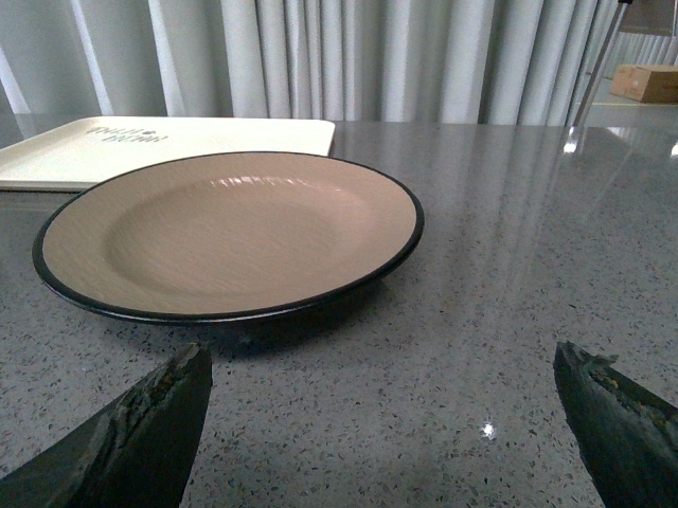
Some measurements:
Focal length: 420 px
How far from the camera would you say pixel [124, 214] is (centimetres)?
Around 28.0 cm.
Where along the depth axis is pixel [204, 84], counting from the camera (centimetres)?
Around 67.9 cm.
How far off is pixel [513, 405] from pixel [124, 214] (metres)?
Around 0.259 m.
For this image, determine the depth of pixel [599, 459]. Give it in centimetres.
Around 8.5 cm.
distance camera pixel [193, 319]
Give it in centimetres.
Around 17.0 cm.
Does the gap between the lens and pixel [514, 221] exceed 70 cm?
No.
